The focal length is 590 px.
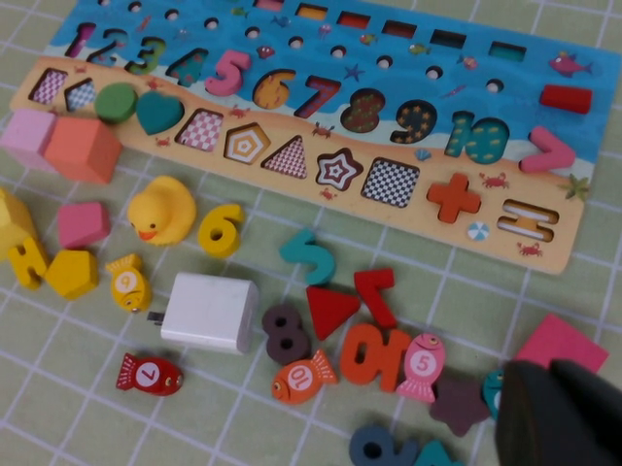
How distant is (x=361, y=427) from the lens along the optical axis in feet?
1.172

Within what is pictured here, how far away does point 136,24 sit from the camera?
1.781 feet

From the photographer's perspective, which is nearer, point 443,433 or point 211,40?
point 443,433

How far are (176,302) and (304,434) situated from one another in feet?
0.391

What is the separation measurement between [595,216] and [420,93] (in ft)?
0.514

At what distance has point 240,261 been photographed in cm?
42.8

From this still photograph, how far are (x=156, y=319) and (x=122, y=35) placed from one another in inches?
11.25

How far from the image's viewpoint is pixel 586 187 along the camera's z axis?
0.408 metres

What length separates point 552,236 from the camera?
0.402m

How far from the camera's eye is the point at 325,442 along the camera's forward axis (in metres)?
0.368

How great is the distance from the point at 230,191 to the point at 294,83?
10.8cm

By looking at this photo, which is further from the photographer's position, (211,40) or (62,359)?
(211,40)

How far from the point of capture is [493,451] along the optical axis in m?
0.353

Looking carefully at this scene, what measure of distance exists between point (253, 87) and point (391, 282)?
209 millimetres

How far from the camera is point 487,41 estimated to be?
0.475 meters

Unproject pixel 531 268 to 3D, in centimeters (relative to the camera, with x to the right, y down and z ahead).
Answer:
(15.2, 1.8, 39.5)

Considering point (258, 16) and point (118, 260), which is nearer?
point (118, 260)

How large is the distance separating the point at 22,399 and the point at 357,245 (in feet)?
0.840

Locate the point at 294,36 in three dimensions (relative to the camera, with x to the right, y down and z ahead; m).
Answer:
(-0.008, -0.177, 0.507)

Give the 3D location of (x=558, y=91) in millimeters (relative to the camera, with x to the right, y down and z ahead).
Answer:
(187, -111, 437)

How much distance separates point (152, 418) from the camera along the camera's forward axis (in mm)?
389
